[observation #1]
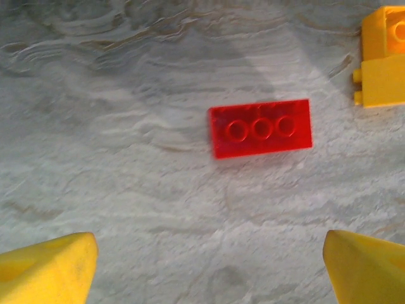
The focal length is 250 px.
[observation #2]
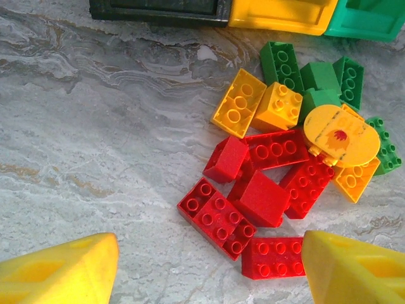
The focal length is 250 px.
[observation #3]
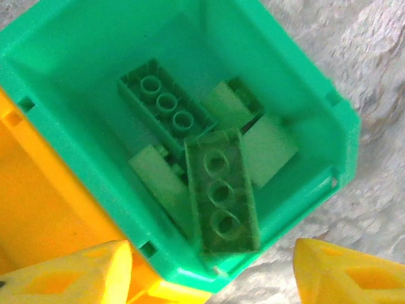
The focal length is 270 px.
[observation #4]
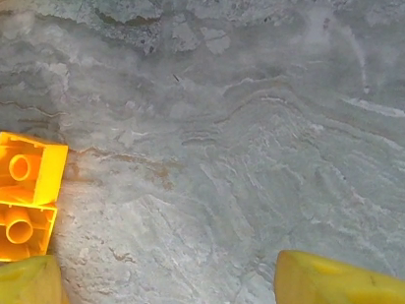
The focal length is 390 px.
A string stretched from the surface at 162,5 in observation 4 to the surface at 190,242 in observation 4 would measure 4.8 inches.
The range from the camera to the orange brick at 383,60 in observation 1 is 6.4 inches.
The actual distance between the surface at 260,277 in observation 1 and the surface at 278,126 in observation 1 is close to 4.4 inches.
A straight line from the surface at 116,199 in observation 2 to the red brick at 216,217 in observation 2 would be 3.1 inches long.
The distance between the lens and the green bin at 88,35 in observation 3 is 5.9 inches.
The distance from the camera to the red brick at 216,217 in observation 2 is 7.7 inches.
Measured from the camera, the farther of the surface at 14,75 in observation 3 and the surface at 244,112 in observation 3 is the surface at 244,112 in observation 3.
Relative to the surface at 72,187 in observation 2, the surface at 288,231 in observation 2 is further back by 2.0 inches.
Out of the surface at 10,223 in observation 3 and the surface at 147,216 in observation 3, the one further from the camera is the surface at 10,223 in observation 3.
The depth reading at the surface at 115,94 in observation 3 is 7.9 inches.
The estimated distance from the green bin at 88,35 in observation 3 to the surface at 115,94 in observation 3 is 2.2 inches.
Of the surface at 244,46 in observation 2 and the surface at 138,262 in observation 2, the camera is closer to the surface at 138,262 in observation 2.
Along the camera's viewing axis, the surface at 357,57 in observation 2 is 13.2 inches out.
